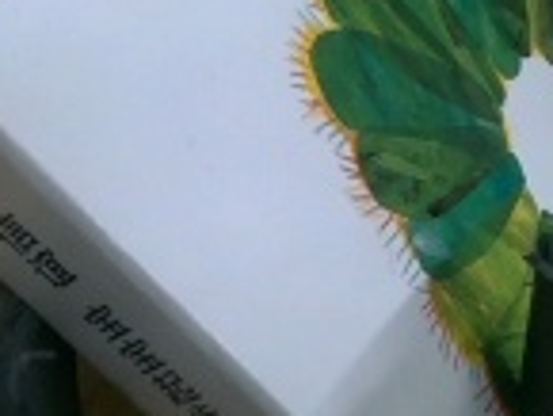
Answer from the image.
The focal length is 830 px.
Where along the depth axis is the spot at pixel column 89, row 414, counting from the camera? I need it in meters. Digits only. 0.108
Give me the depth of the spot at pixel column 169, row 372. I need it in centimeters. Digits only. 7.3
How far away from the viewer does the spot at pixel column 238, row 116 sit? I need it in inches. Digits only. 3.2
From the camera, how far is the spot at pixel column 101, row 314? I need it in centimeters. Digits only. 7.1
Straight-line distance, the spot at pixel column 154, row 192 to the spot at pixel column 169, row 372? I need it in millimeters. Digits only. 16
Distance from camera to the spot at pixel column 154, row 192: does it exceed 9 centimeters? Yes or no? no
